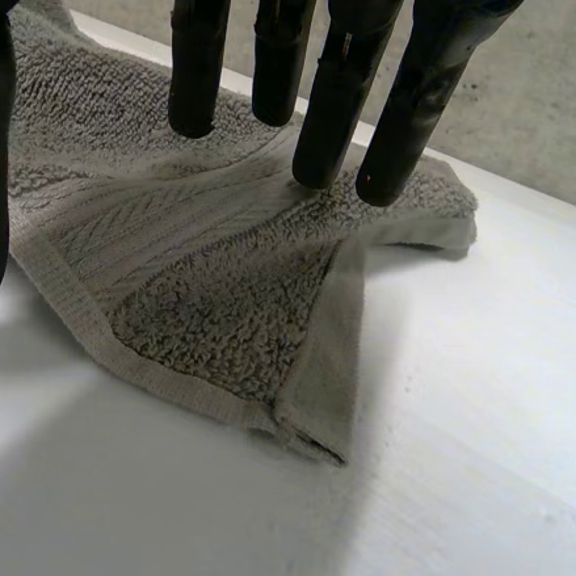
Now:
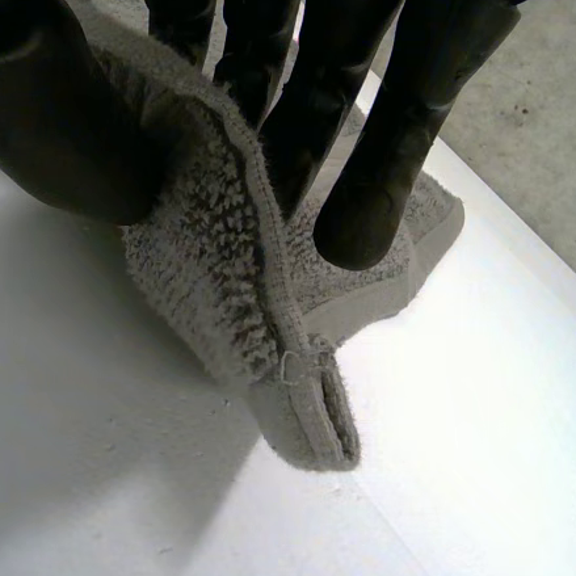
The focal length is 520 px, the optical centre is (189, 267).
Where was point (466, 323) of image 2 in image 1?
[539, 288]
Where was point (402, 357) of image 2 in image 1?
[507, 341]
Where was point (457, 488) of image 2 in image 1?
out of view
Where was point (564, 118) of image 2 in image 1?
[513, 79]
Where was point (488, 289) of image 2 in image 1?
[535, 250]
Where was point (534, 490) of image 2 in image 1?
out of view
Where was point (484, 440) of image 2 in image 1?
out of view
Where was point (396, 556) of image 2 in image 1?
out of view
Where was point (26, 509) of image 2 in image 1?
out of view
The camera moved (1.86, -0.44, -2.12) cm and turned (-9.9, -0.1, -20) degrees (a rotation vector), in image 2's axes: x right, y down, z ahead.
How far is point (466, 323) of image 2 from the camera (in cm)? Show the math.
Same point in image 1: (539, 288)
Lens distortion: small
Corrected for the turn = (539, 288) rotated by (9.9, 0.1, 20) degrees = (524, 318)
Shift in x = 524 - 466 = 58 px
Pixels from centre = 524 - 189 = 335 px
Depth = (focal length * move right - pixels from centre * move ahead) / shift = (520 * 1.86 - 335 * (-2.12)) / 58 = (967.2 - (-710.2)) / 58 = 1677.4 / 58 = 28.9 cm
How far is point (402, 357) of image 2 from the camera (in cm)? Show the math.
Same point in image 1: (507, 341)
Lens distortion: small
Corrected for the turn = (507, 341) rotated by (9.9, 0.1, 20) degrees = (472, 354)
Shift in x = 472 - 402 = 70 px
Pixels from centre = 472 - 189 = 283 px
Depth = (focal length * move right - pixels from centre * move ahead) / shift = (520 * 1.86 - 283 * (-2.12)) / 70 = (967.2 - (-599.96)) / 70 = 1567.16 / 70 = 22.4 cm
